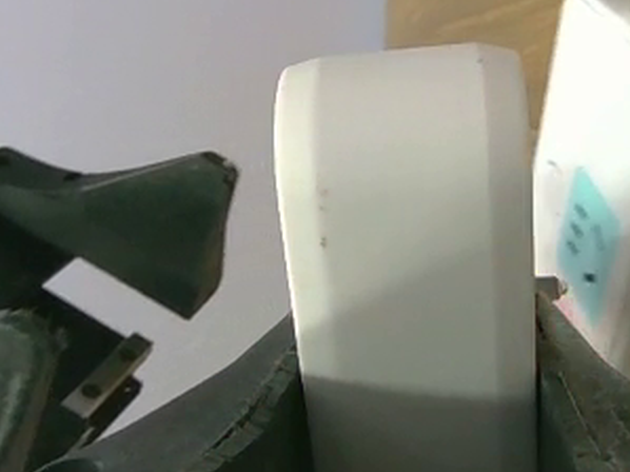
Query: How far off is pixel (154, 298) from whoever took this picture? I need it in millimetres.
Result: 316mm.
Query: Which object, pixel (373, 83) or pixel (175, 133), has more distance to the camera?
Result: Pixel (175, 133).
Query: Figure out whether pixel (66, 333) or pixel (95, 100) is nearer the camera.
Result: Pixel (66, 333).
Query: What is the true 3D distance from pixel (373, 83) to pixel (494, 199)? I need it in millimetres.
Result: 21mm.
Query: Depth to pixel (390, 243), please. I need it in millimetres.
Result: 100mm.
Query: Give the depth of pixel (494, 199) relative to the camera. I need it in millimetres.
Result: 97mm.
